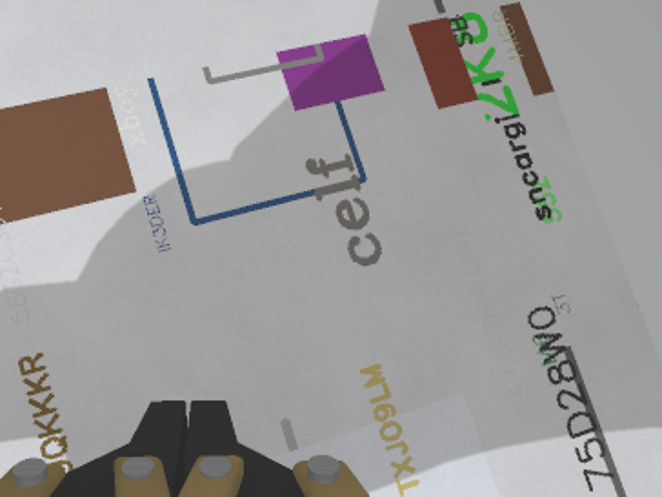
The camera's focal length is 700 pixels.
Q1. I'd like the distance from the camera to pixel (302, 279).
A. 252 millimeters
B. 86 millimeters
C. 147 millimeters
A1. C. 147 millimeters

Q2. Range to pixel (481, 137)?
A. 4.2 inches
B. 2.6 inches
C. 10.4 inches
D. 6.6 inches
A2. D. 6.6 inches

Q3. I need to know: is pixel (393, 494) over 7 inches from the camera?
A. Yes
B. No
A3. B. No

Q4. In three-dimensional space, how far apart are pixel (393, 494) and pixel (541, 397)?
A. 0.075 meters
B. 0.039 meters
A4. B. 0.039 meters

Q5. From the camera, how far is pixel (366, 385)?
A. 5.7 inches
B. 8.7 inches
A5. A. 5.7 inches

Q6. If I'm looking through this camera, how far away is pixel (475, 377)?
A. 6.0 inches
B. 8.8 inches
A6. A. 6.0 inches

